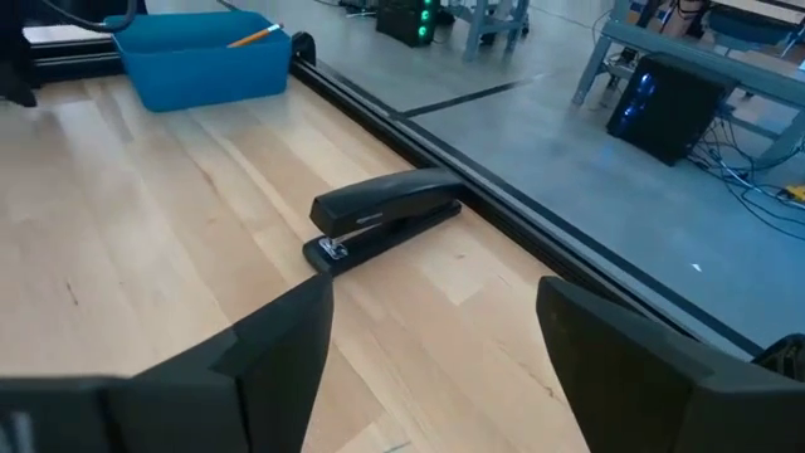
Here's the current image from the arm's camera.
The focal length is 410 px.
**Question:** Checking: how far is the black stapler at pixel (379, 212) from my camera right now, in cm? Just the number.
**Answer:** 31.7

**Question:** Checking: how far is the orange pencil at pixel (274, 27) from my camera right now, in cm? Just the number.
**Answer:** 53.3

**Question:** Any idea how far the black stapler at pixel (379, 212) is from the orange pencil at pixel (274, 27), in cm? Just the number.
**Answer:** 36.4

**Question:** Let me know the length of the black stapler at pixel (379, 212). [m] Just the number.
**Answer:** 0.149

